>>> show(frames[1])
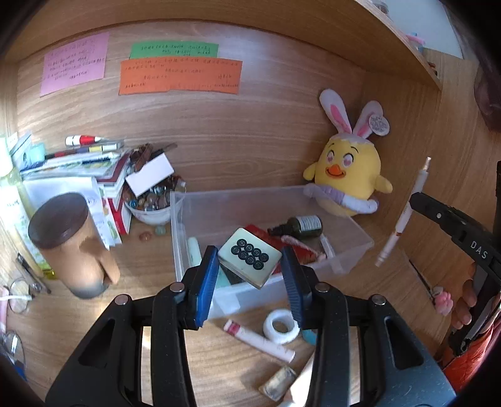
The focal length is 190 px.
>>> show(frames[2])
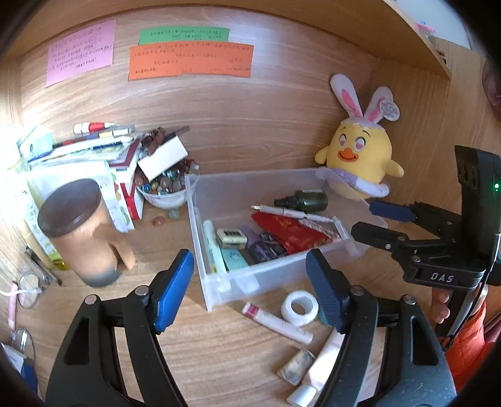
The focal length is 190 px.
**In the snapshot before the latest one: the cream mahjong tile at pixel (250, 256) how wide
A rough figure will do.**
4 cm

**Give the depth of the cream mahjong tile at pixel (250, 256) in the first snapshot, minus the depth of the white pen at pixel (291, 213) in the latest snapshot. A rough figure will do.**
-19 cm

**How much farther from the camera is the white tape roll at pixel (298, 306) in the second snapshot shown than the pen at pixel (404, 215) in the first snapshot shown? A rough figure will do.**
4 cm

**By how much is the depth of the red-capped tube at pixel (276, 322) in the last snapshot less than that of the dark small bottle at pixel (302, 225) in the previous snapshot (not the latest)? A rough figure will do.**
12 cm

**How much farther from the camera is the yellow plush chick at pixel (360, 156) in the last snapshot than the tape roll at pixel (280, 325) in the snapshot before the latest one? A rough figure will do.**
13 cm

